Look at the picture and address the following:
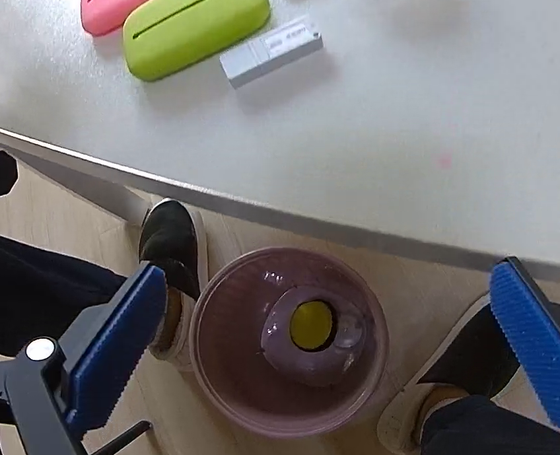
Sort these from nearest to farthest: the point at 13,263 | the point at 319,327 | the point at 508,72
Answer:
the point at 508,72 → the point at 13,263 → the point at 319,327

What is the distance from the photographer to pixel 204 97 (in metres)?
0.220

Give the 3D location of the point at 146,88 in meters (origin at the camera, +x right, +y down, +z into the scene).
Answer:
(-0.084, -0.082, 0.231)

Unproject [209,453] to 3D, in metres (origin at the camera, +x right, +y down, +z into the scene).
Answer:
(-0.126, 0.385, 0.603)

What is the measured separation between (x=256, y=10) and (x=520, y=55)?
15.7 cm

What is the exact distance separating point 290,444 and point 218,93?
56.0 cm

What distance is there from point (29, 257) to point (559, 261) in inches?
16.40

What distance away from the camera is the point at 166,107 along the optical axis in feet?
0.734

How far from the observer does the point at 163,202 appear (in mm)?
701

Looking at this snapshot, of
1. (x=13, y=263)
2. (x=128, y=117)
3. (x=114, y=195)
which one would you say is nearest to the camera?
(x=128, y=117)

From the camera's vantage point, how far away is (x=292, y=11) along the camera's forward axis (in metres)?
0.222

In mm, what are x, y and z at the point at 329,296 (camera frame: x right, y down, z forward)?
(70, 102, 584)

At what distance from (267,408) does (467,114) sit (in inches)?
16.14

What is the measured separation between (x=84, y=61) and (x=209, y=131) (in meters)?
0.128

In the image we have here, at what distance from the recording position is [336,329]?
0.566 m

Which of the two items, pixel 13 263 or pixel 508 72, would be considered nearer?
pixel 508 72

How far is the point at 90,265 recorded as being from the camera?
0.439 m

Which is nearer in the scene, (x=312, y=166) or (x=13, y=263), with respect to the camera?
(x=312, y=166)

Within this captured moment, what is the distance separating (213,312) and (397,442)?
314 millimetres

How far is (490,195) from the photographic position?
173 millimetres

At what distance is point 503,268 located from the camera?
0.335 feet

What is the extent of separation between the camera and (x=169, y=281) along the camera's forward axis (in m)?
0.593

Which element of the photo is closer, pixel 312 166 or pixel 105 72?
pixel 312 166
